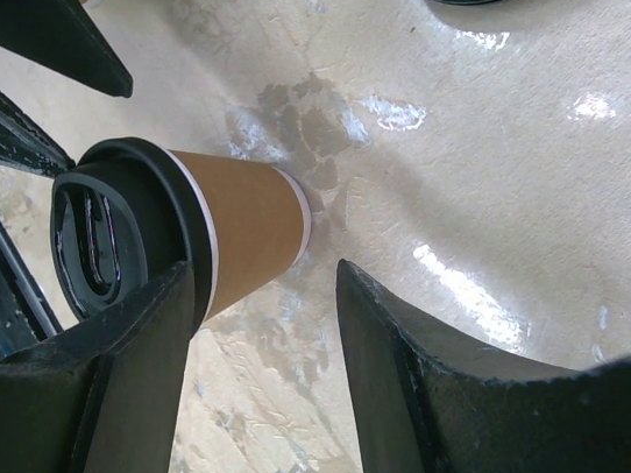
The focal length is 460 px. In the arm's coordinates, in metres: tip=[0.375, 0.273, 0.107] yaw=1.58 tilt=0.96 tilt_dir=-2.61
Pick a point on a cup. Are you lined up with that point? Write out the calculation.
Cup: pixel (140, 207)
Going straight down, the gripper lands at: (374, 238)
Error right in the image ≈ -0.041 m
Error up in the image ≈ 0.019 m
Image right, in the arm's axes = (cos(yaw), sin(yaw)) = (cos(1.58), sin(1.58)) = (-0.009, 1.000)
Image up, in the arm's axes = (-sin(yaw), cos(yaw)) = (-1.000, -0.009)
Move = error right * image right + error up * image up = -0.041 * (-0.009, 1.000) + 0.019 * (-1.000, -0.009) = (-0.019, -0.041) m
Target = tip + move = (0.375, 0.273) + (-0.019, -0.041) = (0.356, 0.232) m
Length of the move = sqrt((-0.019)^2 + (-0.041)^2) = 0.045 m
Lined up (within 0.02 m)? 0.045 >= 0.02, so no
